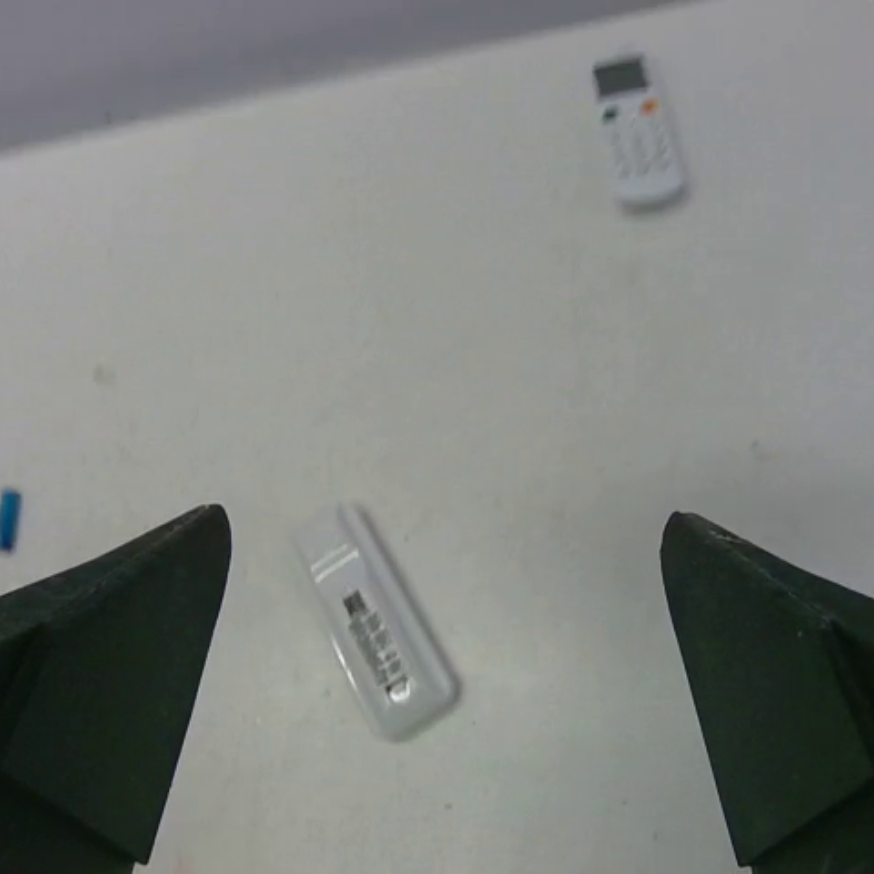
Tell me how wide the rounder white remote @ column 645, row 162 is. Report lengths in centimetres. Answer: 4.5cm
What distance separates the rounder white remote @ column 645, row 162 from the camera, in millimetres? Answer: 477mm
